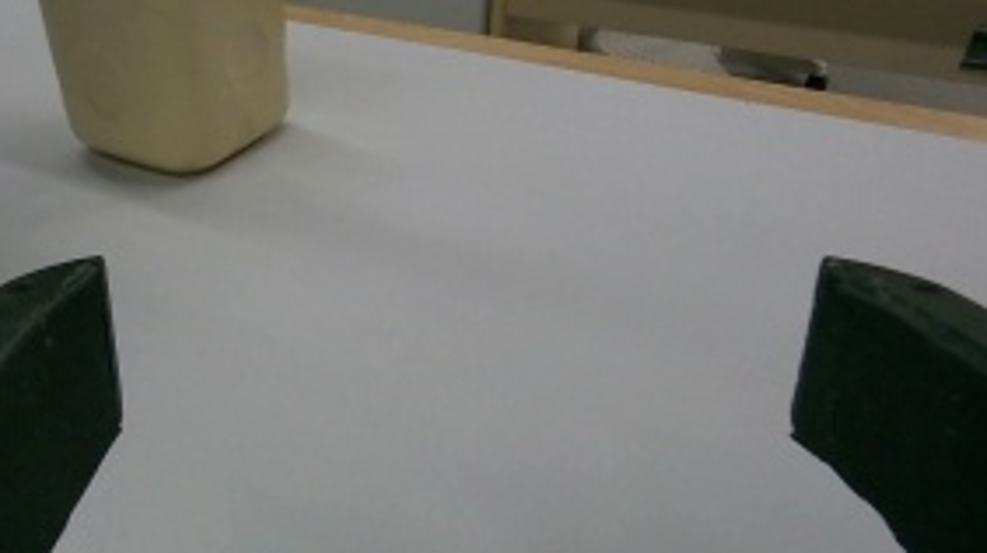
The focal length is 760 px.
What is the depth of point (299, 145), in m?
0.35
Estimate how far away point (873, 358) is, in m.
0.08
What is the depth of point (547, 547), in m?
0.17
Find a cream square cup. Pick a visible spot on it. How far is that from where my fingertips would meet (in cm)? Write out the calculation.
Where the fingertips would meet: pixel (447, 285), depth ≈ 11.2 cm
Cream square cup: pixel (166, 12), depth ≈ 28.5 cm
Ahead = object depth − fingertip depth = 28.5 − 11.2 = 17.3 cm
Right of the fingertips ≈ -9.2 cm
Down from the fingertips ≈ -9.2 cm
Total distance = √(ahead² + right² + down²) = √(17.3² + (-9.2)² + (-9.2)²) = 21.6 cm
